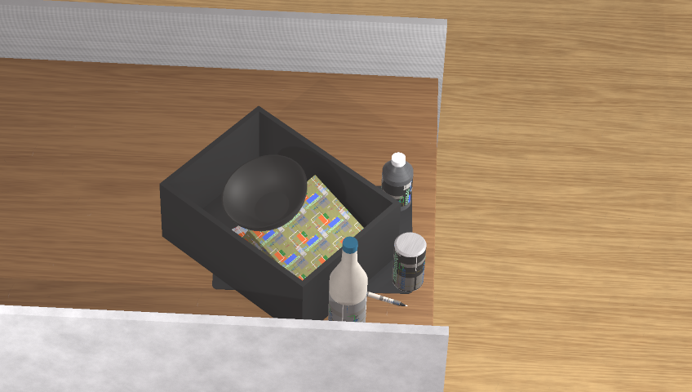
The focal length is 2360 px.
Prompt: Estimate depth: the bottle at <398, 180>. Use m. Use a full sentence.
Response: Judging by eye, the bottle at <398, 180> is 4.99 metres from the camera.

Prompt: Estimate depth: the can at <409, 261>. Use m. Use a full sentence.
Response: Judging by eye, the can at <409, 261> is 4.85 metres from the camera.

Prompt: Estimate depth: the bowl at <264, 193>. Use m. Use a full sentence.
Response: Judging by eye, the bowl at <264, 193> is 4.92 metres from the camera.

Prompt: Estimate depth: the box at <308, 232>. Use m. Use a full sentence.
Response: Judging by eye, the box at <308, 232> is 4.91 metres from the camera.

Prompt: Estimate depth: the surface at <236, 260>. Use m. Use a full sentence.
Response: Judging by eye, the surface at <236, 260> is 4.84 metres from the camera.

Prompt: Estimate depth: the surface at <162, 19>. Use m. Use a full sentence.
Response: Judging by eye, the surface at <162, 19> is 5.22 metres from the camera.

